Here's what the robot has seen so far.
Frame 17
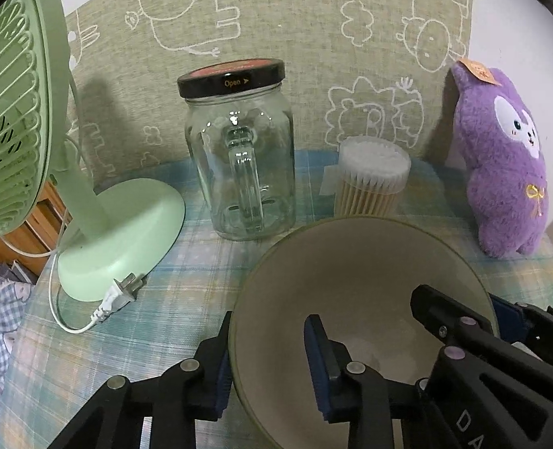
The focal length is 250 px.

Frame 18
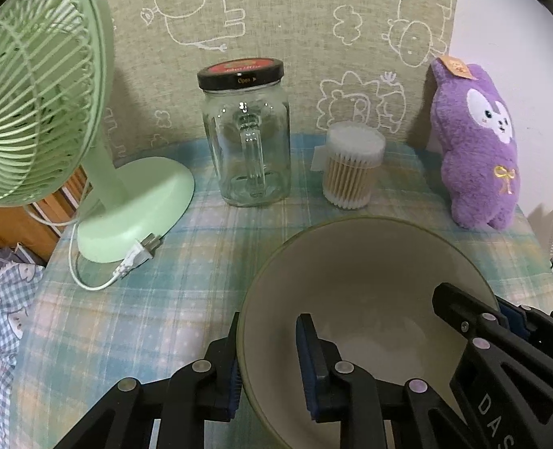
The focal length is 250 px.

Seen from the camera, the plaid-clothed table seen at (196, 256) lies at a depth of 221 millimetres.
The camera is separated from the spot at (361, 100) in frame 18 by 294 millimetres.
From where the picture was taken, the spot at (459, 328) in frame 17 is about 64 millimetres away.
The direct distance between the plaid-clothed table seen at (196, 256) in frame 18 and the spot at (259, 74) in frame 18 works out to 168 millimetres.
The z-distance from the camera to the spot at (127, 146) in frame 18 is 343 millimetres.
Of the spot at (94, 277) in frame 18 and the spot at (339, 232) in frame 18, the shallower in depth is the spot at (339, 232) in frame 18.
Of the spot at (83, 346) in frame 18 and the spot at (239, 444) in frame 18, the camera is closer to the spot at (239, 444) in frame 18.
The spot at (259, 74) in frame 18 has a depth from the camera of 161 millimetres.
